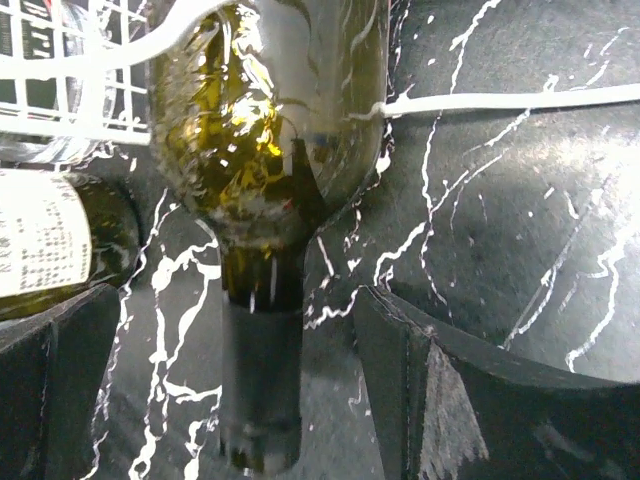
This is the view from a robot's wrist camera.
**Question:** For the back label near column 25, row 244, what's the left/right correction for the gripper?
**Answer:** Left by 9.1 centimeters.

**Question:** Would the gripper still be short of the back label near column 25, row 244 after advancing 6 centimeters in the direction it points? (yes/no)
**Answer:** No.

